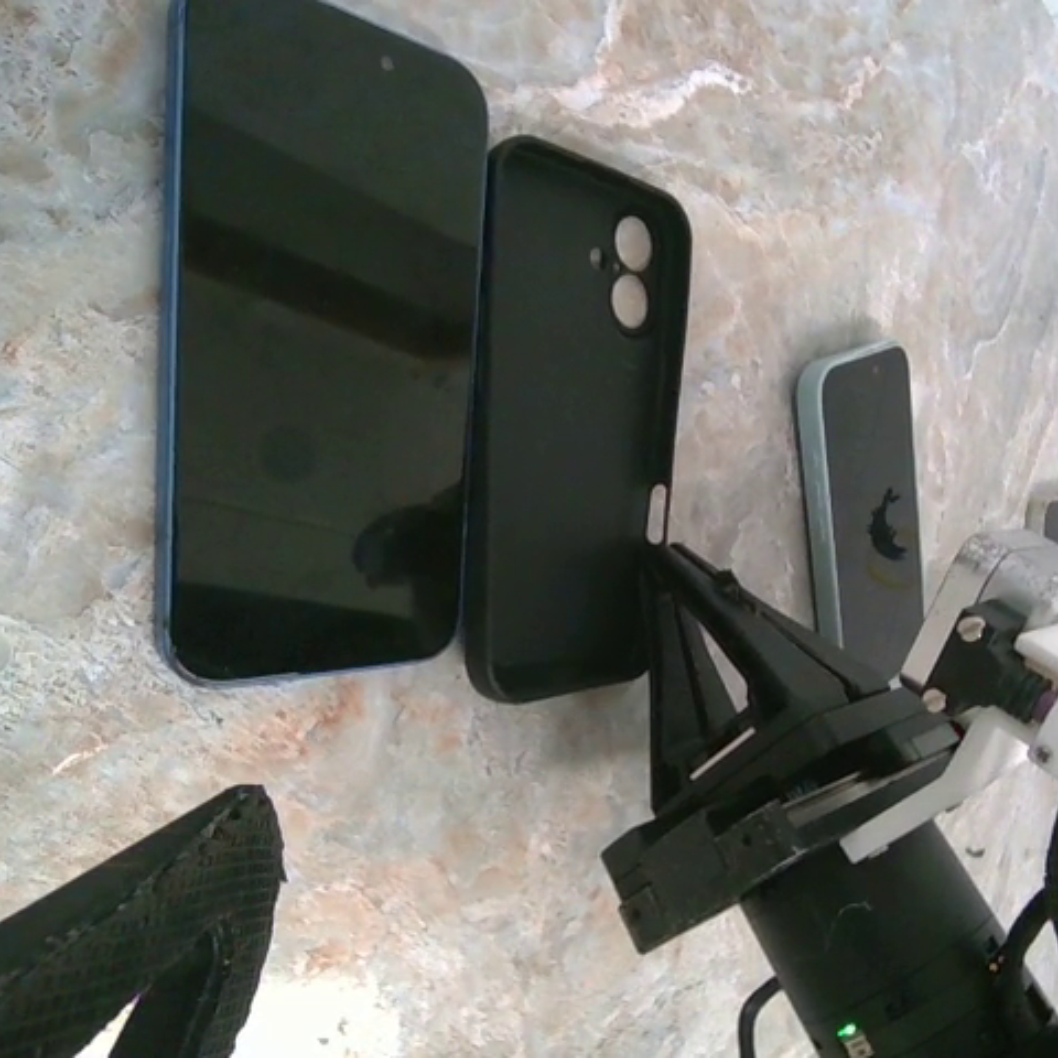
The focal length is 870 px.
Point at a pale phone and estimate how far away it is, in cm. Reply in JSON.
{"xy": [858, 497], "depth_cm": 35.0}
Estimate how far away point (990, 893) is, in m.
0.524
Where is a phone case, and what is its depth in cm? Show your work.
Pixel: (567, 441)
Endpoints: (559, 694), (592, 161)
Size in the image = √((592 − 559)² + (694 − 161)²) = 534 px
True size ≈ 15.3 cm
Depth = focal length × true size ÷ size in the image = 870 × 15.3 ÷ 534 = 24.9 cm
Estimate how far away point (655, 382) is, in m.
0.275
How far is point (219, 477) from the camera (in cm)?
17.8
